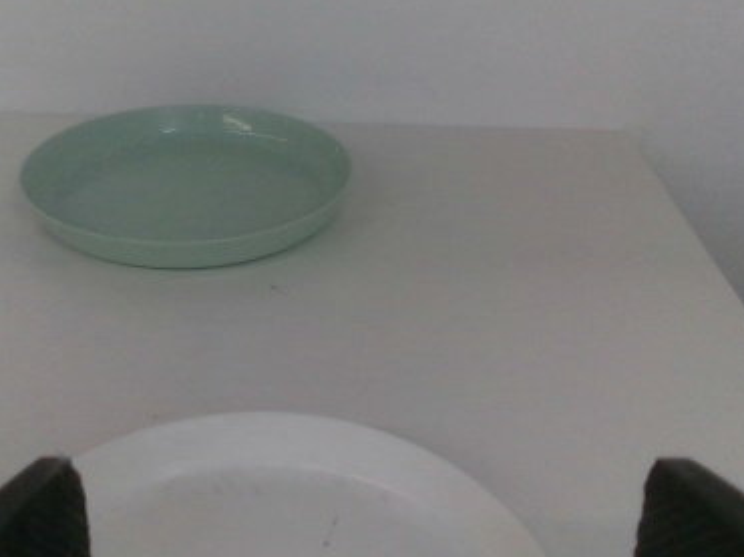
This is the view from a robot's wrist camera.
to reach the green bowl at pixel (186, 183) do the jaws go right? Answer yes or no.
no
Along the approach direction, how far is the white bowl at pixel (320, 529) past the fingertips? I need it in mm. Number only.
169
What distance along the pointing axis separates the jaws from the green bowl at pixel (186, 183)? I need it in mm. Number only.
433
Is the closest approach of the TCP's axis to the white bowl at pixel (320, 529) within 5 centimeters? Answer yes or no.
no
